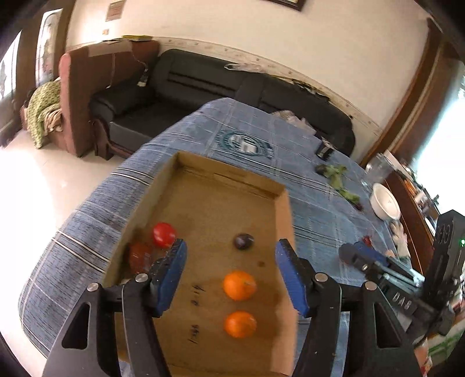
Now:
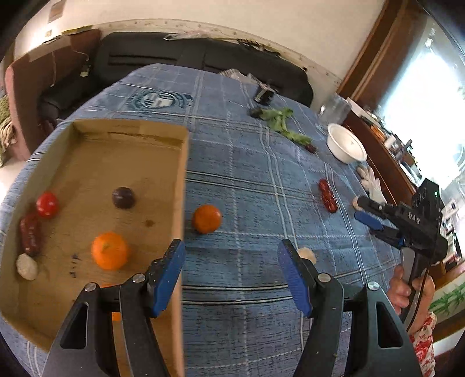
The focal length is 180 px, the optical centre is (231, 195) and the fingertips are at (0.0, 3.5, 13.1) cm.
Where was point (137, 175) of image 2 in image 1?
[244, 221]
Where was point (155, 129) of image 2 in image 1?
[258, 182]
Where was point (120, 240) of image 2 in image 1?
[252, 278]
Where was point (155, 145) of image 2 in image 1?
[255, 194]
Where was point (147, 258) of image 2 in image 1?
[263, 292]
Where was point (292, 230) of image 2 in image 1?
[346, 274]
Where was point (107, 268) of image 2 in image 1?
[238, 299]
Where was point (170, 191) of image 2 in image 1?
[272, 238]
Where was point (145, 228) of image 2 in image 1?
[258, 268]
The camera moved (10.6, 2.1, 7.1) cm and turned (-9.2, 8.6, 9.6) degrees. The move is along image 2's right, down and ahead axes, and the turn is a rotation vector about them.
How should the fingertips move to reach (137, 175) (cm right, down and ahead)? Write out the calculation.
Same point in image 1: (244, 221)
Lens distortion: too large to triangulate
Depth ≈ 20.7 cm
Right of the camera ≈ -12.2 cm
Down from the camera ≈ -2.5 cm
From the fingertips = (right, down, depth) − fingertips = (-12.2, -2.5, 20.7) − (0.0, 3.5, 13.1) = (-12.2, -6.0, 7.6) cm
Between the fingers? no
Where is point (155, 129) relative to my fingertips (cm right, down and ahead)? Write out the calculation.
Same point in image 1: (258, 182)
Lens distortion: too large to triangulate
Depth ≈ 23.4 cm
Right of the camera ≈ -11.2 cm
Down from the camera ≈ -9.7 cm
From the fingertips = (right, down, depth) − fingertips = (-11.2, -9.7, 23.4) − (0.0, 3.5, 13.1) = (-11.2, -13.2, 10.3) cm
Between the fingers? no
